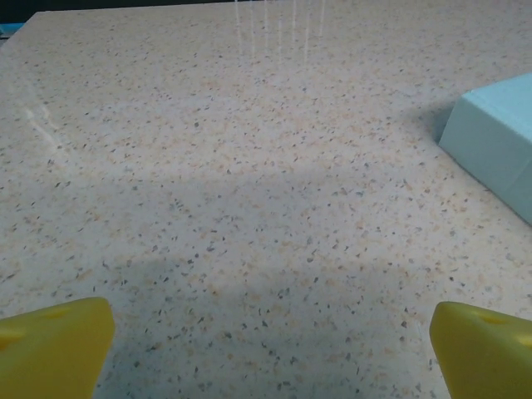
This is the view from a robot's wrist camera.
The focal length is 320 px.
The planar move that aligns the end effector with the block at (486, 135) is 4.9 inches to the right and 0.9 inches up.
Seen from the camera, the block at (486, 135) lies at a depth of 7.3 inches.
